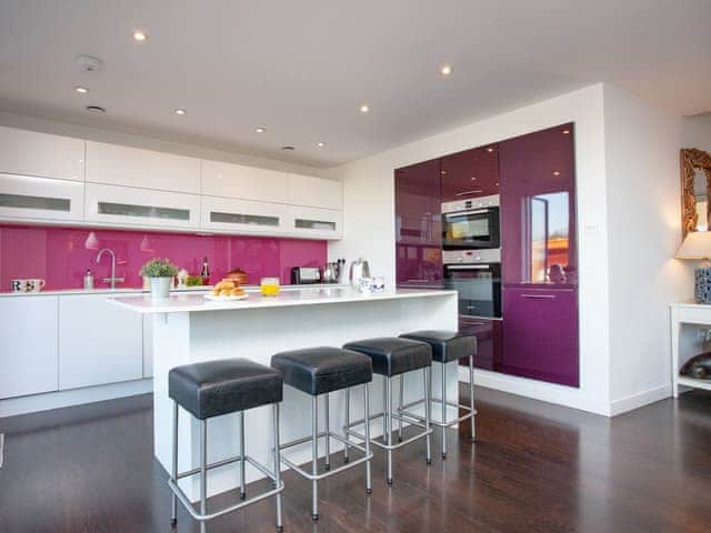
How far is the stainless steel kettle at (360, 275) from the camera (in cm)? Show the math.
Endpoints: (359, 258), (359, 288)
Real size ≈ 19.2 cm
Size in pixels = 288 − 258 = 30 px
Focal length ≈ 430 px
Depth = focal length × real size / size in pixels = 430 × 19.2 / 30 = 275.2 cm
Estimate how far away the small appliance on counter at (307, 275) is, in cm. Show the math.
Endpoints: (290, 275), (321, 275)
Real size ≈ 37.3 cm
Size in pixels = 321 − 290 = 31 px
Depth = focal length × real size / size in pixels = 430 × 37.3 / 31 = 517.4 cm
